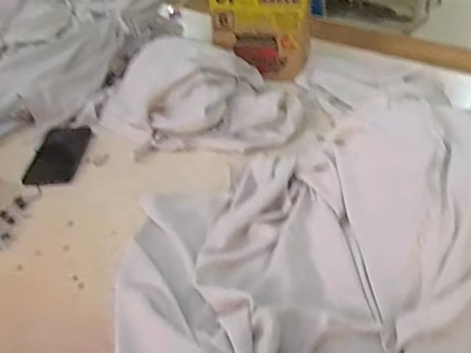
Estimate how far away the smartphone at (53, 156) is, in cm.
84.1
